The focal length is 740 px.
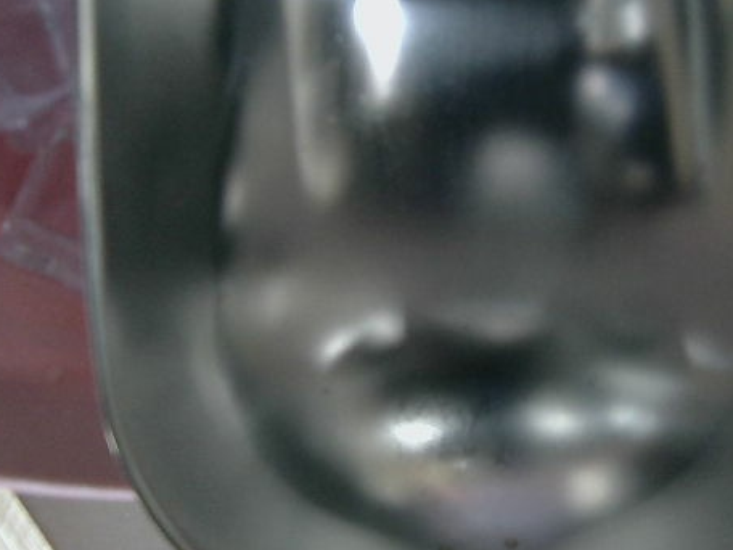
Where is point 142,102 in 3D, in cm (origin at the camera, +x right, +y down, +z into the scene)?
(-2.6, -2.0, 8.8)

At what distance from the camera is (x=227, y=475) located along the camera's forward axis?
0.104 meters

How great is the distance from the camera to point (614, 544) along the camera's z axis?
10.6 centimetres

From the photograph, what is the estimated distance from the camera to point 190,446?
0.102 metres

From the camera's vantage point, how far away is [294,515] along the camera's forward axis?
107 mm

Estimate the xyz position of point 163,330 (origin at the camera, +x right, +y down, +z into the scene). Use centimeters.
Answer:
(-2.6, 0.7, 9.8)

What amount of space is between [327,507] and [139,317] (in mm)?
38

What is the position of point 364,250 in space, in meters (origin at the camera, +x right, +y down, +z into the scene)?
(0.000, -0.004, 0.105)

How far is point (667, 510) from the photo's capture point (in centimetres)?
10.7

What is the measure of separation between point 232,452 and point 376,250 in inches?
1.36

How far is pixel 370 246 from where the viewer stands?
0.343 ft

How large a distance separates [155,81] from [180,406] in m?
0.042

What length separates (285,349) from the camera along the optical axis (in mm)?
105

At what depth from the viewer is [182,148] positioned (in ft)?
0.305

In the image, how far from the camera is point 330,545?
107 mm

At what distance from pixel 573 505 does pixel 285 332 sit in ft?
0.159
